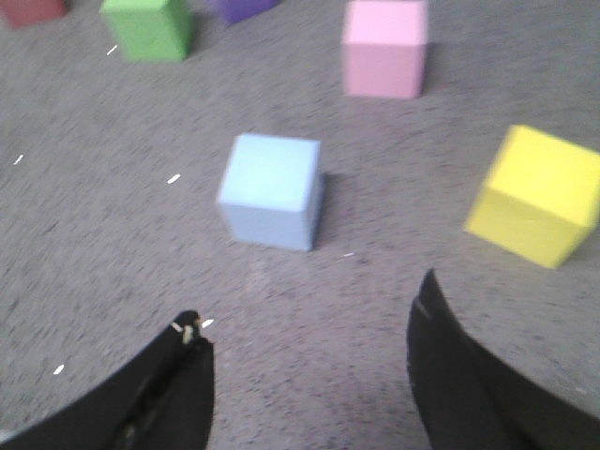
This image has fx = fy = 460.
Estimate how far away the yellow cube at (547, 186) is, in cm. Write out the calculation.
True size ≈ 8.3 cm
Endpoints: (516, 253), (569, 141)
Apparent size = √((569 - 516)² + (253 - 141)²) = 124 px
Distance = focal length × true size / apparent size = 460 × 8.3 / 124 = 30.8 cm
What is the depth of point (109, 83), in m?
0.46
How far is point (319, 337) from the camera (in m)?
0.31
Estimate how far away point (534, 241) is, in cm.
31.1
